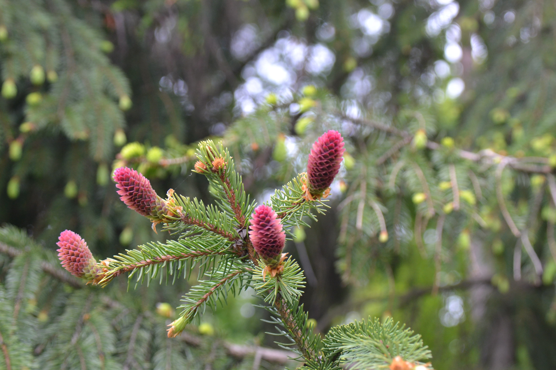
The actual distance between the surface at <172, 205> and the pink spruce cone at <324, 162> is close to 11 cm.
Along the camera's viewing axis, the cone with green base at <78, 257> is 26 cm out.
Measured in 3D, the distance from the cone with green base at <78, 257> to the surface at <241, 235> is 10 cm.
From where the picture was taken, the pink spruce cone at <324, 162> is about 25 cm away.
